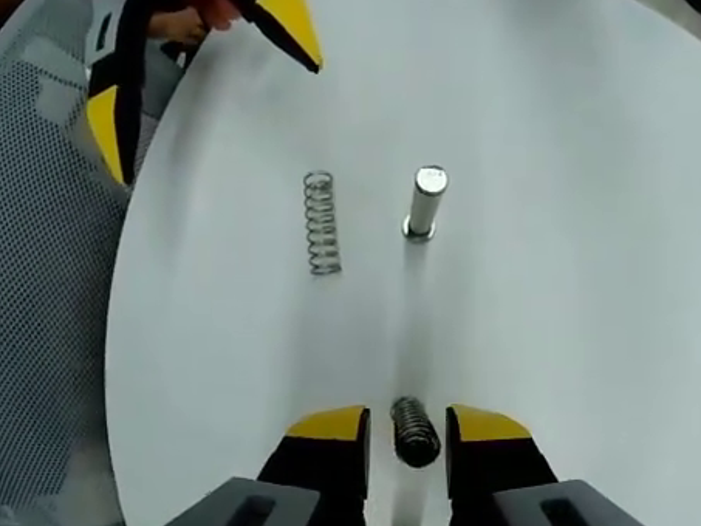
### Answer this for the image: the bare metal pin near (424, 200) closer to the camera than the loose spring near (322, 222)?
yes

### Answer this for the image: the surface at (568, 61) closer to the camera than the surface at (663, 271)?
no

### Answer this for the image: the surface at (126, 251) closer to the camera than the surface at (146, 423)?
no

